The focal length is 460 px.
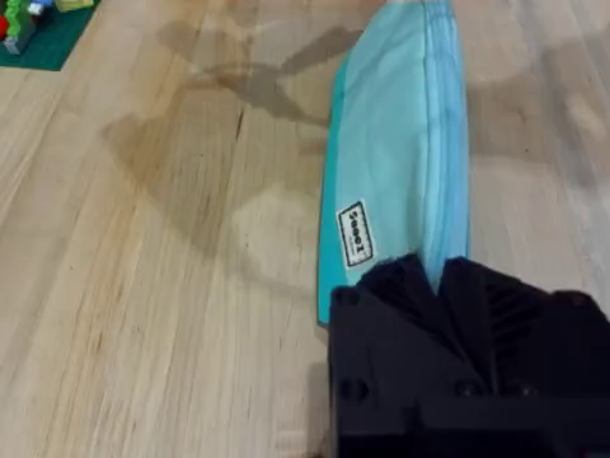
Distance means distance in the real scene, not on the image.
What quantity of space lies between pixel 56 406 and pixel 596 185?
0.354m

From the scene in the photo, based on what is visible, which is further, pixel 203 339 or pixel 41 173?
pixel 41 173

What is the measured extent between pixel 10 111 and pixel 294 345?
275 millimetres

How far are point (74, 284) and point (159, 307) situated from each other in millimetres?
54

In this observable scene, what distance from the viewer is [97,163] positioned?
0.322 meters

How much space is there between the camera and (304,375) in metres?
0.245

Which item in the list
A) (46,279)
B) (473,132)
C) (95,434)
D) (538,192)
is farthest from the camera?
(473,132)

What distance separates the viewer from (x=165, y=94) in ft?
1.170

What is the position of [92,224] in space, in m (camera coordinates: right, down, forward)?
(-0.134, -0.003, 0.297)

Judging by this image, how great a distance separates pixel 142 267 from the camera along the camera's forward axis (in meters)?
0.280

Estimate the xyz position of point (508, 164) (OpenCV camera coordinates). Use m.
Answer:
(0.143, -0.045, 0.319)

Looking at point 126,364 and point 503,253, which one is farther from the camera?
point 503,253

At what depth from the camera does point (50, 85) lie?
36.2 cm

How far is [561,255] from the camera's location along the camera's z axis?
28.1 cm

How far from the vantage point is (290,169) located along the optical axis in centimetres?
31.8

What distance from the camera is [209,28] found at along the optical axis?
398mm

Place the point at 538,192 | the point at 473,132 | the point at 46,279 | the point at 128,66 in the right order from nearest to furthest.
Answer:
the point at 46,279 < the point at 538,192 < the point at 473,132 < the point at 128,66

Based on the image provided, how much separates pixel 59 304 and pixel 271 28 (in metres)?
0.274

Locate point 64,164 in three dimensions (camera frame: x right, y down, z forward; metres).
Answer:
(-0.164, -0.044, 0.322)

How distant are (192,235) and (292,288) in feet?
0.238

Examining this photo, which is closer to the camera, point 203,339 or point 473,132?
point 203,339

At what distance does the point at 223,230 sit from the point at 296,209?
0.160ft

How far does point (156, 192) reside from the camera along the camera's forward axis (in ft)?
1.013
